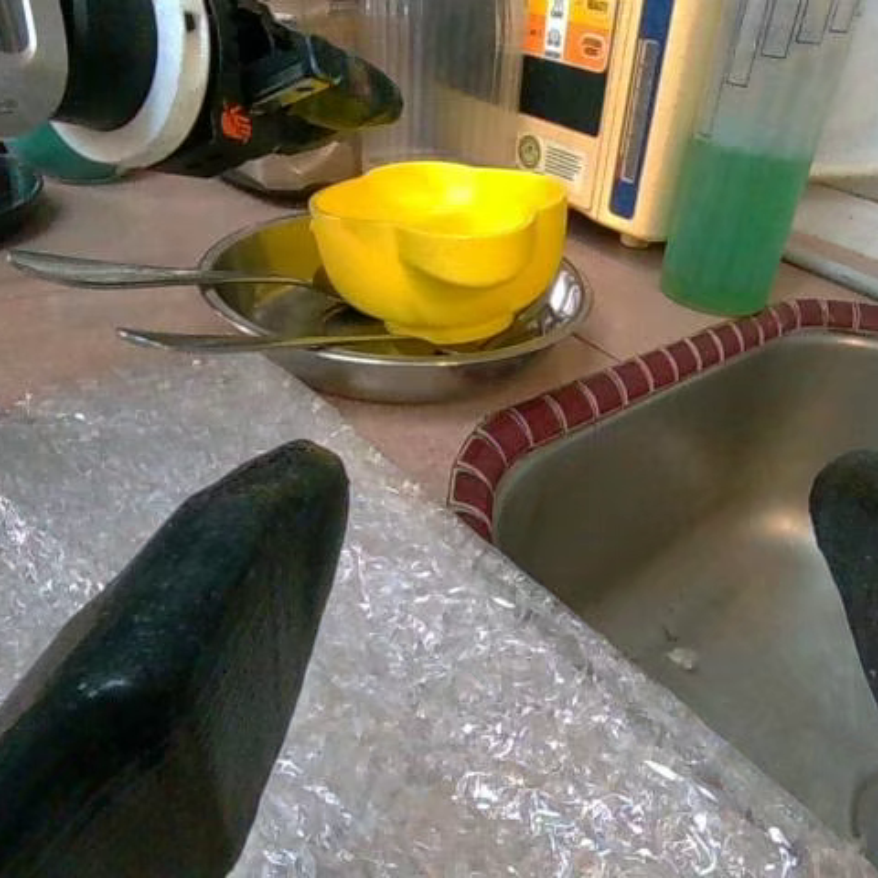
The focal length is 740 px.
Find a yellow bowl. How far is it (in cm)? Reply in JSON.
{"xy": [438, 240], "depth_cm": 24.8}
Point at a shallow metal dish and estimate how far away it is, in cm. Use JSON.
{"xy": [535, 319], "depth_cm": 32.6}
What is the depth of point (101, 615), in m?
0.061
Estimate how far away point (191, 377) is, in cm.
25.2
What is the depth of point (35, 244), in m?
0.375
